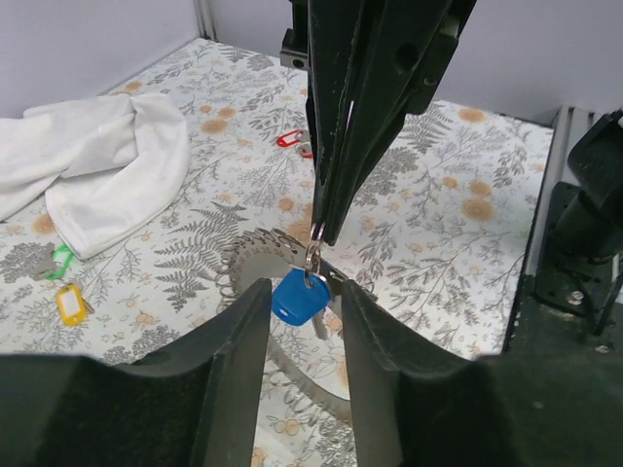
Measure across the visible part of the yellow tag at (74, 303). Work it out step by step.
Real size ≈ 2.3 cm
Edges: (60, 308), (83, 301)
Size in pixels = √((83 − 60)² + (308 − 301)²) = 24 px
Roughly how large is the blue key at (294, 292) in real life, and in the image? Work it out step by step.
Real size ≈ 2.1 cm
Edges: (282, 280), (316, 314)
Size in pixels = √((316 − 282)² + (314 − 280)²) = 48 px
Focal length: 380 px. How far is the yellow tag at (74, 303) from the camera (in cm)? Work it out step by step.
Depth = focal length × real size / size in pixels = 380 × 2.3 / 24 = 36.4 cm
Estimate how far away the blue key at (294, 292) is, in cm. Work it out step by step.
Depth = focal length × real size / size in pixels = 380 × 2.1 / 48 = 16.6 cm
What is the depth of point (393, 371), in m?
0.064
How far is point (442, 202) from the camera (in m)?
0.482
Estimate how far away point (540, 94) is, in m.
0.632
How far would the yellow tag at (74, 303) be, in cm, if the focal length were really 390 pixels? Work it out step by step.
Depth = focal length × real size / size in pixels = 390 × 2.3 / 24 = 37.4 cm
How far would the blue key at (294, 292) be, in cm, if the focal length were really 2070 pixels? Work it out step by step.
Depth = focal length × real size / size in pixels = 2070 × 2.1 / 48 = 90.6 cm
